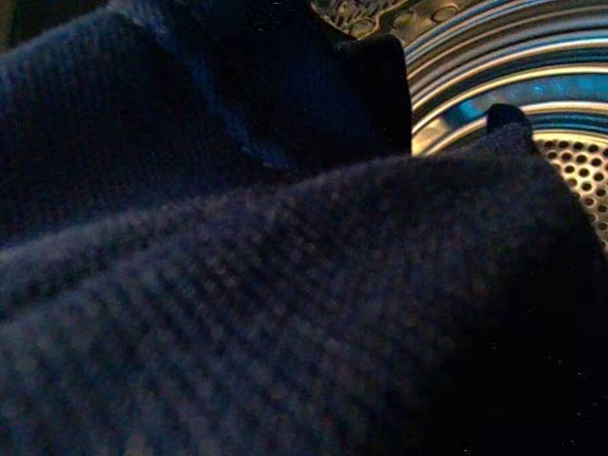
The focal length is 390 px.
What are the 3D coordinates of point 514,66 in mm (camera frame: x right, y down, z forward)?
(226, -168, 410)

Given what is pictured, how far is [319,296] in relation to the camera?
2.48 inches

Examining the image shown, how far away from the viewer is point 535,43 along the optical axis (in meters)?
0.393

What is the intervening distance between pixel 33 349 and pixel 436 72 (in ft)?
1.569

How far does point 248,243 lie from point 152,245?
0.054 ft

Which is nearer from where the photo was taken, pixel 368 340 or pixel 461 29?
pixel 368 340

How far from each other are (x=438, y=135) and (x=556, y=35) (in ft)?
0.484

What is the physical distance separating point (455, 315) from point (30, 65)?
0.261ft

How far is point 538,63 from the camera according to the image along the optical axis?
0.399m

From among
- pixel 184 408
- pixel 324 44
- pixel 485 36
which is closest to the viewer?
pixel 184 408

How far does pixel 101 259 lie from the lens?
0.209 ft

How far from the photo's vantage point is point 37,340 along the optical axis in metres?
0.051

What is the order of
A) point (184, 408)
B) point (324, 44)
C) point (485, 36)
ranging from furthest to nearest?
1. point (485, 36)
2. point (324, 44)
3. point (184, 408)

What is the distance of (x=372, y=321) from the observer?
0.062 m

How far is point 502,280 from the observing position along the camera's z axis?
2.61 inches

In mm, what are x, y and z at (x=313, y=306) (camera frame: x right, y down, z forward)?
(1, 13, 61)

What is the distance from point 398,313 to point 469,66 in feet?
1.466

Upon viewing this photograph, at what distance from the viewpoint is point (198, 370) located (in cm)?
5.4

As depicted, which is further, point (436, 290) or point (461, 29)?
point (461, 29)

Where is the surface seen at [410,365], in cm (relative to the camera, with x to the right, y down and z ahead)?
(1.7, 2.2, 6.0)

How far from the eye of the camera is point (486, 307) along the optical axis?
6.5 centimetres
